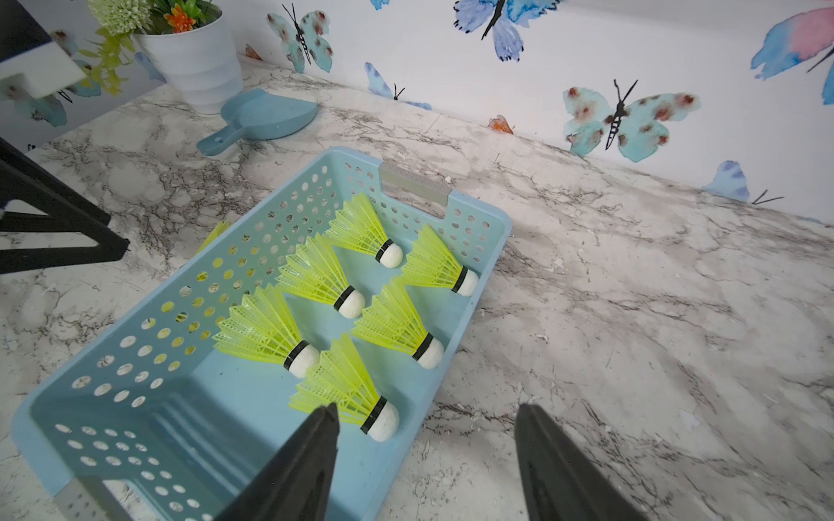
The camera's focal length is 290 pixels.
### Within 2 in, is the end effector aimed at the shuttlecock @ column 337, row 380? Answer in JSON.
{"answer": false}

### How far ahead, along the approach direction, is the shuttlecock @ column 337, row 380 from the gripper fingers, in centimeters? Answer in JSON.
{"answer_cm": 10.4}

